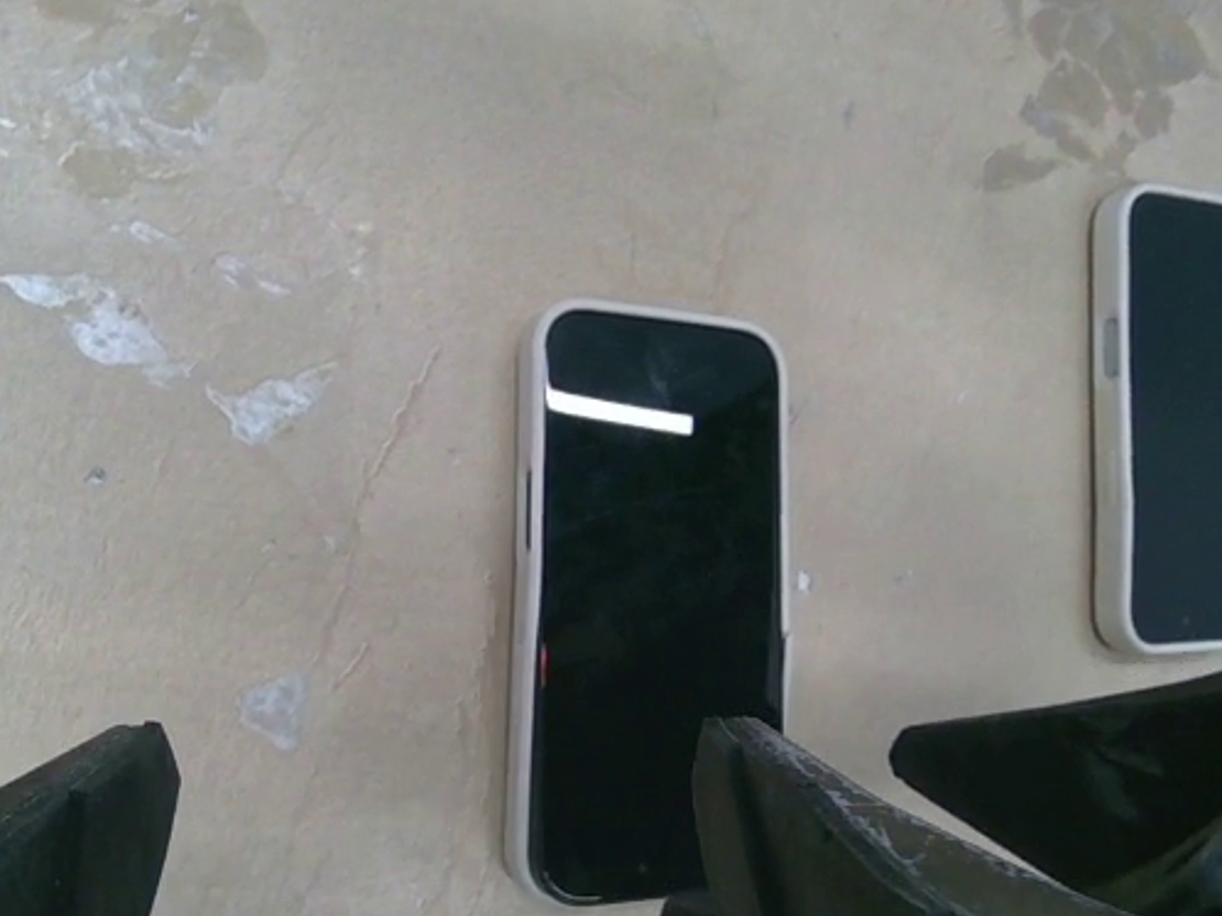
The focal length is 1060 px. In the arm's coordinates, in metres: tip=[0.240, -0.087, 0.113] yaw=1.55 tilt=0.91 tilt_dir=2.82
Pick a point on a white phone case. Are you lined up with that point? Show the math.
White phone case: pixel (603, 307)
Going straight down, the gripper lands at: (295, 680)
Gap right in the picture ≈ 0.072 m
Gap up in the picture ≈ 0.093 m
Picture right, in the arm's axes = (cos(yaw), sin(yaw)) = (cos(1.55), sin(1.55)) = (0.021, 1.000)
Picture up, in the arm's axes = (-sin(yaw), cos(yaw)) = (-1.000, 0.021)
Move = gap right × picture right + gap up × picture up = 0.072 × (0.021, 1.000) + 0.093 × (-1.000, 0.021) = (-0.091, 0.074) m
New position = tip + move = (0.240, -0.087) + (-0.091, 0.074) = (0.149, -0.013) m
Length of the move = √((-0.091)² + 0.074²) = 0.117 m
Lined up (within 0.02 m)? 0.117 ≥ 0.02, so no
